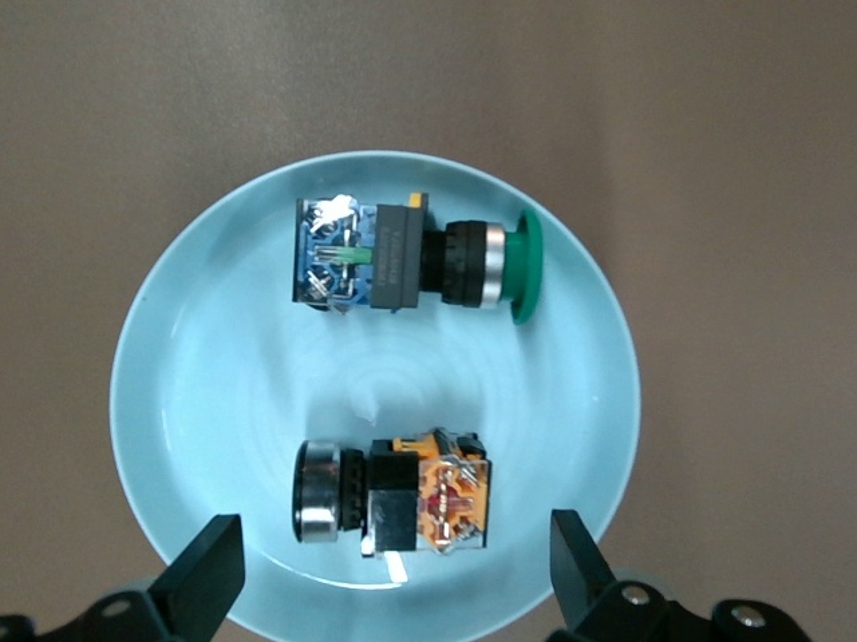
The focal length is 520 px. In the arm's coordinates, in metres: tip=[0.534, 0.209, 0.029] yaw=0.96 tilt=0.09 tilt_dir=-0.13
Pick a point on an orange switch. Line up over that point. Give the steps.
Orange switch: at (397, 496)
Going straight down, the gripper lands at: (400, 505)
Error right in the picture ≈ -0.001 m
Error up in the picture ≈ 0.003 m
Picture right, in the arm's axes = (cos(yaw), sin(yaw)) = (cos(0.96), sin(0.96)) = (0.574, 0.819)
Picture up, in the arm's axes = (-sin(yaw), cos(yaw)) = (-0.819, 0.574)
Move = error right × picture right + error up × picture up = -0.001 × (0.574, 0.819) + 0.003 × (-0.819, 0.574) = (-0.003, 0.001) m
Target = tip + move = (0.534, 0.209) + (-0.003, 0.001) = (0.531, 0.210) m
Distance to move = √((-0.003)² + 0.001²) = 0.003 m
Lined up before moving (within 0.02 m)? 0.003 < 0.02, so yes
